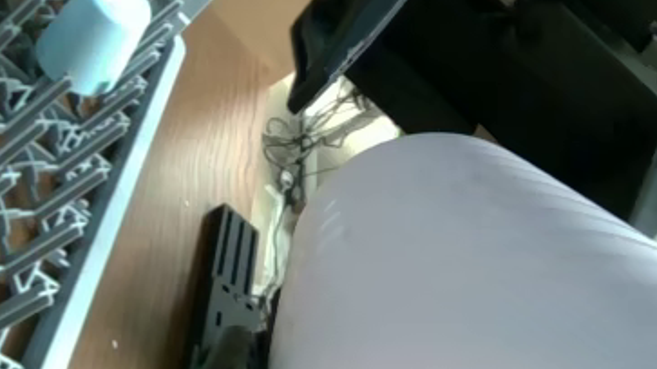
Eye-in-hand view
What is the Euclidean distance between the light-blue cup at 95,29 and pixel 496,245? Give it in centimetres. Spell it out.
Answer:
Forty-four centimetres.
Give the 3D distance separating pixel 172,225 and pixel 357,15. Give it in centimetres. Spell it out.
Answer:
Forty-nine centimetres.
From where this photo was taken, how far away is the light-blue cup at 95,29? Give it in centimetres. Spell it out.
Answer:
Forty-four centimetres.
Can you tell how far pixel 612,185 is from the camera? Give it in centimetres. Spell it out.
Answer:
Eighteen centimetres.
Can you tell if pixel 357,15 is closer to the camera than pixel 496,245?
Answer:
No.
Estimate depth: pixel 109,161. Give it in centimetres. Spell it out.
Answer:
Fifty-two centimetres.
